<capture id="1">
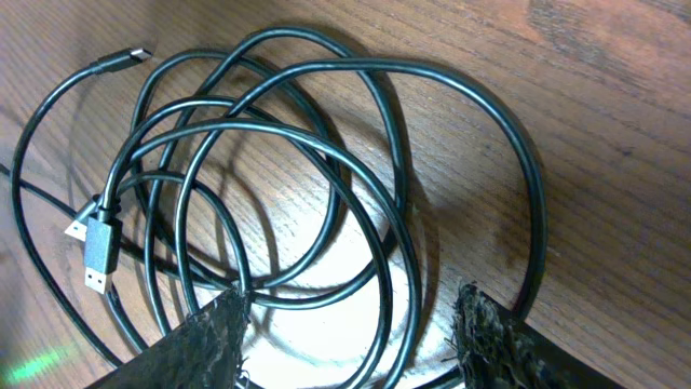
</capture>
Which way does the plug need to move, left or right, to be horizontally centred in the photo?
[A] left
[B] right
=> [B] right
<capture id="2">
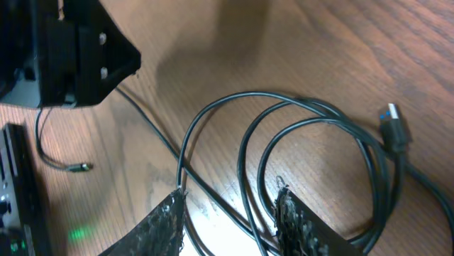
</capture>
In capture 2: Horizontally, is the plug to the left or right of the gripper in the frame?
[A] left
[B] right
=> [B] right
